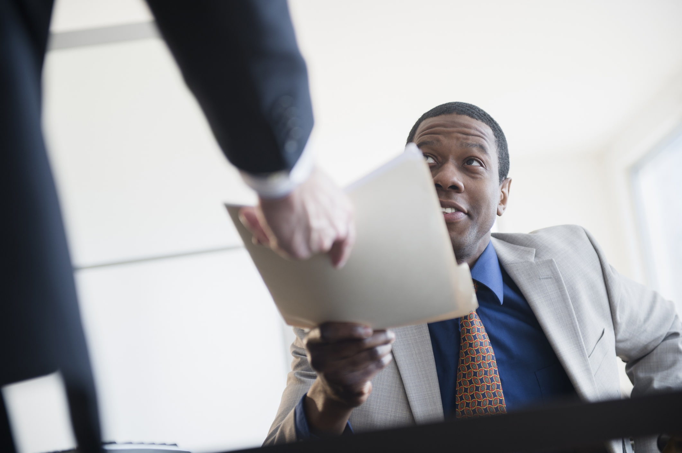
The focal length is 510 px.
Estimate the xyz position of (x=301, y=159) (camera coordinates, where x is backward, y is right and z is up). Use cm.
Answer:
(-47, -4, 6)

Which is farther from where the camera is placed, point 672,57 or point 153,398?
point 672,57

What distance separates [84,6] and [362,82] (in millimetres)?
1923

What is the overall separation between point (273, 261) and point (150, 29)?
7.91 feet

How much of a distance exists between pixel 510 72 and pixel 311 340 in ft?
12.0

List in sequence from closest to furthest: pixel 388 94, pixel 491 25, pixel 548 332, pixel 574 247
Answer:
pixel 548 332 → pixel 574 247 → pixel 491 25 → pixel 388 94

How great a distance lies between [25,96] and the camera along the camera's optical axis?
435 mm

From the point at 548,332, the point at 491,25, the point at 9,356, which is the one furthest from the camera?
the point at 491,25

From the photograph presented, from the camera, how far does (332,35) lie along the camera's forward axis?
3.30 meters

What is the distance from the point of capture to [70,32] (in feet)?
8.43

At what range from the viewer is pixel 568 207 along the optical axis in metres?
5.41

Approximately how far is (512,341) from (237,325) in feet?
6.11

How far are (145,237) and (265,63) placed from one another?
2493 mm

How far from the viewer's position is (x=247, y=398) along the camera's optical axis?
9.05 ft

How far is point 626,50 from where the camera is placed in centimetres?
376

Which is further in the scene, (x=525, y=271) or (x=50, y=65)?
(x=50, y=65)

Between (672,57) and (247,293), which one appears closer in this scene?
(247,293)

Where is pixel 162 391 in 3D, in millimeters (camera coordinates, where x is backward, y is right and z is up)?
(-2693, -938, -868)

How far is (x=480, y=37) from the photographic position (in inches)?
136

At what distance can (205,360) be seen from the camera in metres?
2.77

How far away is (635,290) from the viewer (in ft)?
4.78

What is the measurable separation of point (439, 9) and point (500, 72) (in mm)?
981

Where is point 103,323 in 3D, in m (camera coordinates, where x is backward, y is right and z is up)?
(-2.65, -1.23, -0.50)
